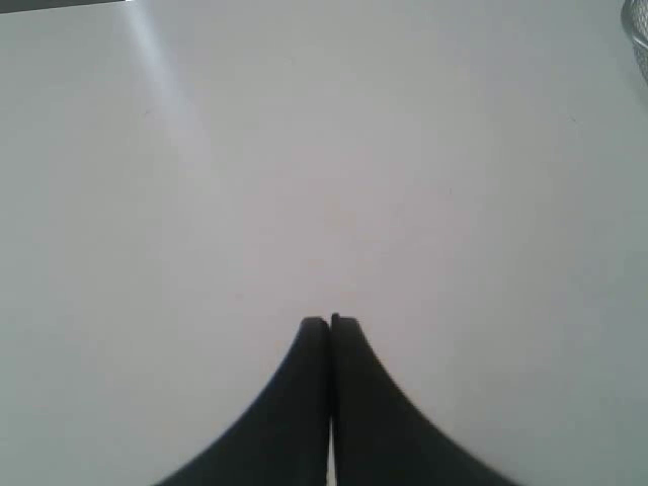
distance from camera to point x=558, y=395? (Unit: inches) Answer in a sentence. The camera sees point x=558, y=395 at a depth of 8.9 inches.
Can you tell how far point x=462, y=160 is from the camera? (Unit: inches) Answer in a sentence. The camera sees point x=462, y=160 at a depth of 14.0 inches.
How far into the scene is point x=178, y=167, counting from the camera? (Unit: inches) Answer in a sentence. Seen from the camera, point x=178, y=167 lies at a depth of 15.5 inches.
distance from camera to point x=325, y=51? (Unit: inches) Answer in a sentence. The photo places point x=325, y=51 at a depth of 20.1 inches.
What's the z-distance of point x=279, y=81 from the camera? (Unit: inches) Answer in a sentence. The depth at point x=279, y=81 is 18.8 inches.
From where this photo was taken, how far away is point x=119, y=348? (Unit: inches) Answer in a sentence. The depth of point x=119, y=348 is 10.8 inches.
Tell me how far into the scene point x=499, y=28 sits, measured from the camera. (Unit: inches) Answer in a sentence. Point x=499, y=28 sits 19.5 inches from the camera.
